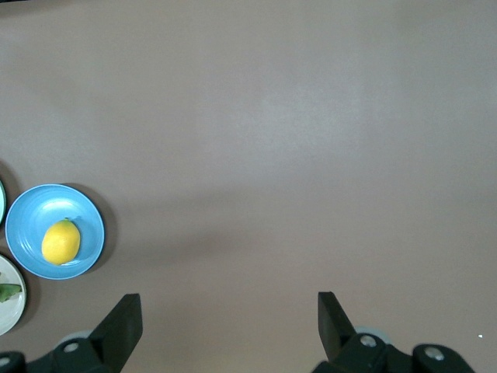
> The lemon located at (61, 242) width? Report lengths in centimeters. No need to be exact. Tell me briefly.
7 centimetres, roughly.
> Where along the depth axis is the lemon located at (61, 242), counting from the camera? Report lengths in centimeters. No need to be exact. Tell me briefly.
58 centimetres.
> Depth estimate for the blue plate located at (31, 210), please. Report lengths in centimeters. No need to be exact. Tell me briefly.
Maybe 62 centimetres.
